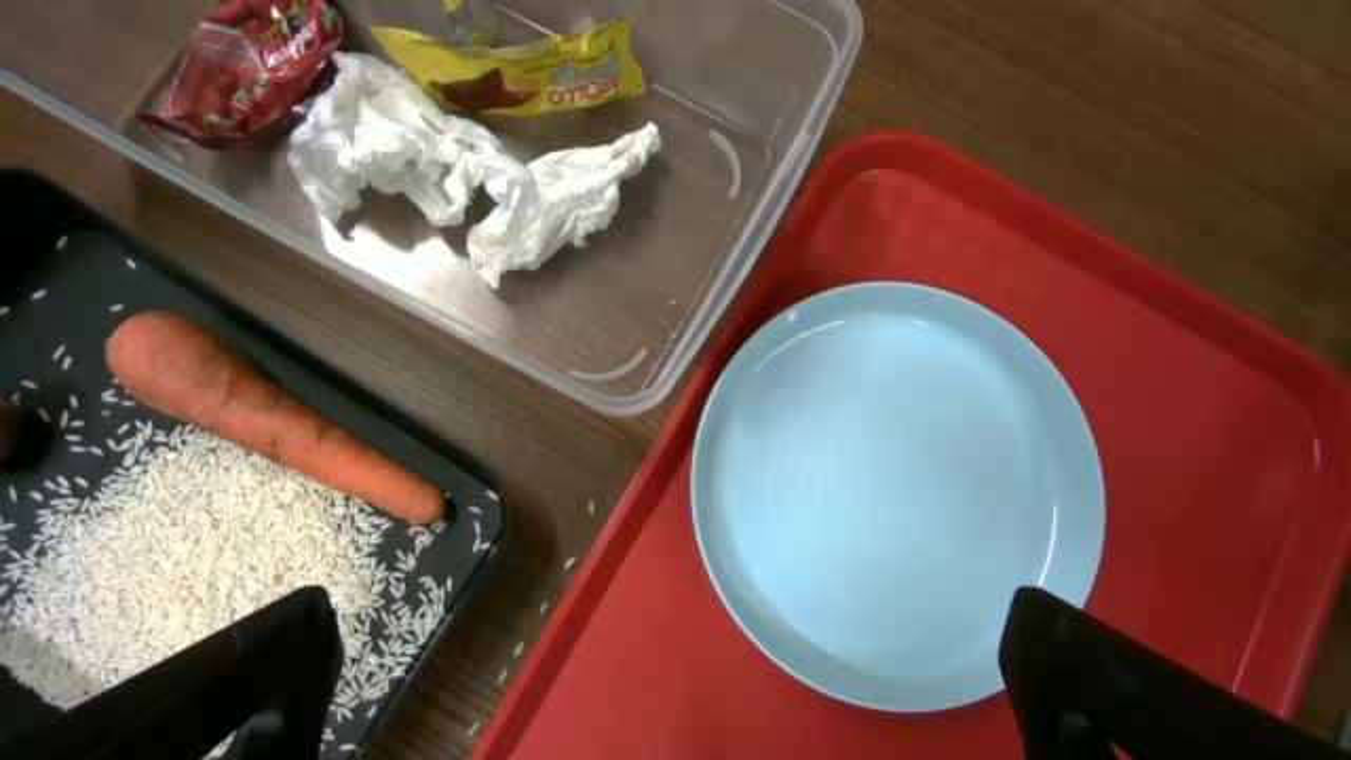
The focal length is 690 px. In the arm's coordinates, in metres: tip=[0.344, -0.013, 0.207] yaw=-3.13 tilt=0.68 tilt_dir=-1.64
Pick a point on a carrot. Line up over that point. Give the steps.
Carrot: pixel (180, 370)
Where the gripper would land: (637, 563)
Error right in the picture ≈ -0.188 m
Error up in the picture ≈ 0.074 m
Picture right, in the arm's axes = (cos(yaw), sin(yaw)) = (cos(-3.13), sin(-3.13)) = (-1.000, -0.012)
Picture up, in the arm's axes = (-sin(yaw), cos(yaw)) = (0.012, -1.000)
Move = error right * picture right + error up * picture up = -0.188 * (-1.000, -0.012) + 0.074 * (0.012, -1.000) = (0.189, -0.072) m
New position = tip + move = (0.344, -0.013) + (0.189, -0.072) = (0.533, -0.085) m
Distance to move = sqrt(0.189^2 + (-0.072)^2) = 0.202 m
Lined up before moving (within 0.02 m)? 0.202 >= 0.02, so no
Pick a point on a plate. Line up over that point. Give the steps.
Plate: pixel (898, 484)
Where the gripper would land: (637, 563)
Error right in the picture ≈ 0.120 m
Error up in the picture ≈ 0.037 m
Picture right, in the arm's axes = (cos(yaw), sin(yaw)) = (cos(-3.13), sin(-3.13)) = (-1.000, -0.012)
Picture up, in the arm's axes = (-sin(yaw), cos(yaw)) = (0.012, -1.000)
Move = error right * picture right + error up * picture up = 0.120 * (-1.000, -0.012) + 0.037 * (0.012, -1.000) = (-0.120, -0.038) m
New position = tip + move = (0.344, -0.013) + (-0.120, -0.038) = (0.224, -0.051) m
Distance to move = sqrt((-0.120)^2 + (-0.038)^2) = 0.126 m
Lined up before moving (within 0.02 m)? 0.126 >= 0.02, so no
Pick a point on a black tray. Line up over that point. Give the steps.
Black tray: pixel (77, 260)
Where the gripper would land: (637, 563)
Error right in the picture ≈ -0.263 m
Error up in the picture ≈ 0.132 m
Picture right, in the arm's axes = (cos(yaw), sin(yaw)) = (cos(-3.13), sin(-3.13)) = (-1.000, -0.012)
Picture up, in the arm's axes = (-sin(yaw), cos(yaw)) = (0.012, -1.000)
Move = error right * picture right + error up * picture up = -0.263 * (-1.000, -0.012) + 0.132 * (0.012, -1.000) = (0.265, -0.129) m
New position = tip + move = (0.344, -0.013) + (0.265, -0.129) = (0.609, -0.142) m
Distance to move = sqrt(0.265^2 + (-0.129)^2) = 0.295 m
Lined up before moving (within 0.02 m)? 0.295 >= 0.02, so no
